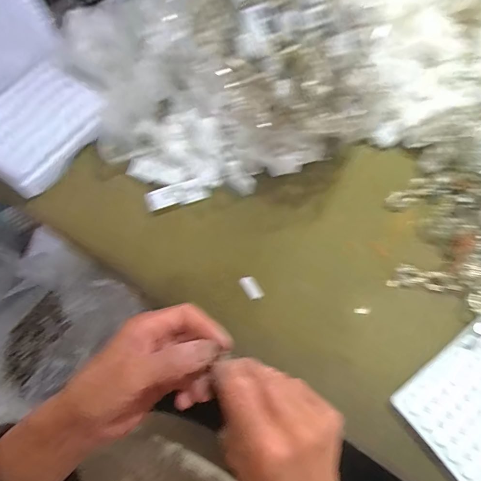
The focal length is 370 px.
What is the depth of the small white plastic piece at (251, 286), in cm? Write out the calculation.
Endpoints: (244, 276), (259, 299)
Real size ≈ 2.6 cm
Apparent size = sqrt((259 - 244)^2 + (299 - 276)^2) = 27 px
Depth = focal length * real size / apparent size = 370 * 2.6 / 27 = 35.6 cm
